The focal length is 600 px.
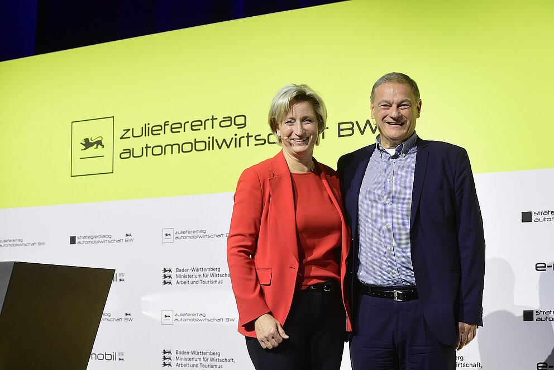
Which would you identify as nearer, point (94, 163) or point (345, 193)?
point (345, 193)

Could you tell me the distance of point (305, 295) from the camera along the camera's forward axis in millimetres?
2043

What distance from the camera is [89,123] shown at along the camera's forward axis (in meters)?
4.20

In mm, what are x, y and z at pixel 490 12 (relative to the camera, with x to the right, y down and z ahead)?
(1149, -927, 3234)

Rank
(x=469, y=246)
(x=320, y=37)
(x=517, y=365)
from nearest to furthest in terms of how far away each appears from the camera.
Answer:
(x=469, y=246), (x=517, y=365), (x=320, y=37)

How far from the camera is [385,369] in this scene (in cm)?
205

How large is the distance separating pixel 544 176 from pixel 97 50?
3.01m

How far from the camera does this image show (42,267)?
1.92 metres

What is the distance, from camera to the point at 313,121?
221cm

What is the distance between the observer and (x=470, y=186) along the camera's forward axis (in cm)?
207

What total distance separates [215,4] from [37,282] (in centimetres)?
301

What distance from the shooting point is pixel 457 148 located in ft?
7.01

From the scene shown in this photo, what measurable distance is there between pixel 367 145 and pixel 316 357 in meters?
1.65

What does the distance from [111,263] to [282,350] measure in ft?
7.56

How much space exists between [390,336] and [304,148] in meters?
0.72

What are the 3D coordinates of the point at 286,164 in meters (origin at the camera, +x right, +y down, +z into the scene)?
(0.03, -0.08, 2.21)

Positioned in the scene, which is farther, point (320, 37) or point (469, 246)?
point (320, 37)

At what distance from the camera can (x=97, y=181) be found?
4145mm

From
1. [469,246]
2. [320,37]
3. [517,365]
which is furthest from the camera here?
[320,37]

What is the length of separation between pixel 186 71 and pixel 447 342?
8.56 feet

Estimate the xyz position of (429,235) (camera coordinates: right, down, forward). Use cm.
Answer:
(52, 17, 203)

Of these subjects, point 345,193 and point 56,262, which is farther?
point 56,262

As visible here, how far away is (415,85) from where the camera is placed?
2240mm
